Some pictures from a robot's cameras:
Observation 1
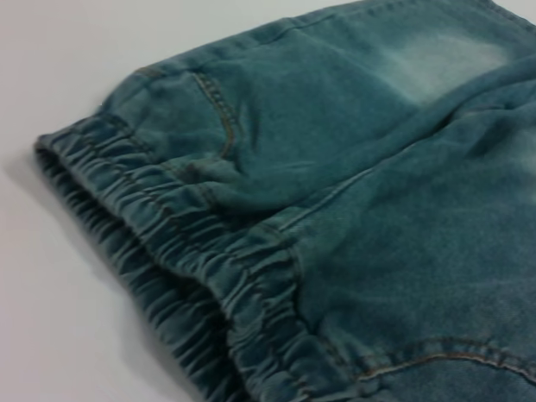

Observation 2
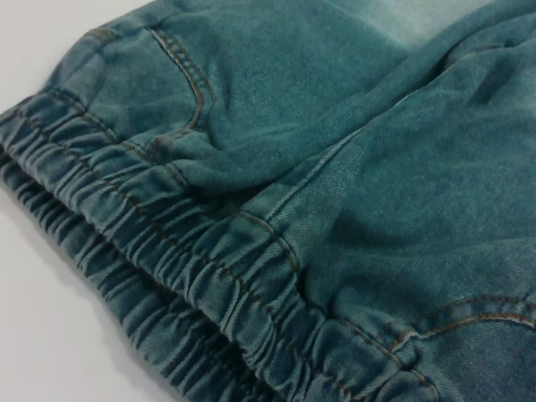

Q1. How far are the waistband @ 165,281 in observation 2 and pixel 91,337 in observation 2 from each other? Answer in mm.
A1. 34

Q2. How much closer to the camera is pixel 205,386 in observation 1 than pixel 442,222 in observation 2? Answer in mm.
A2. 41

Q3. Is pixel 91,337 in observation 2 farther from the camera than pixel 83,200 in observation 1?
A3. No.

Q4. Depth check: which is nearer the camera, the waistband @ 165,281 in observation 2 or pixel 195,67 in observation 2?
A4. waistband @ 165,281 in observation 2

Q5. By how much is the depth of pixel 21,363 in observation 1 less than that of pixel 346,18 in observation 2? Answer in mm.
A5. 147

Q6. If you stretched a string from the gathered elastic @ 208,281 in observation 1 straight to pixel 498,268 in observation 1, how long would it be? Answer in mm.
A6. 161

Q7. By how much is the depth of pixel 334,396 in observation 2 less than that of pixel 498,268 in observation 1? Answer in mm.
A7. 96

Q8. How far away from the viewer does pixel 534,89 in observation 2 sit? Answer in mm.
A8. 318

